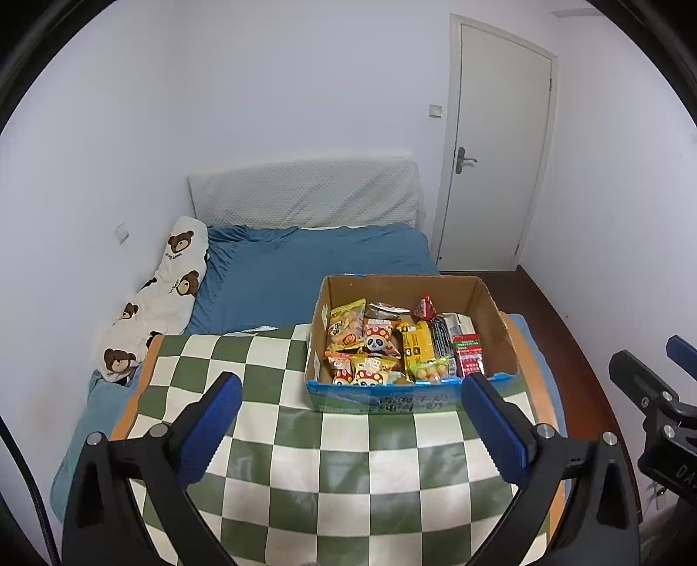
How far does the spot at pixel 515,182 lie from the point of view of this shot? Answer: 1.49 m
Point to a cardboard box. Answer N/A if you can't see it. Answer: 497,322
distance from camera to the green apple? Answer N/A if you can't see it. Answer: N/A
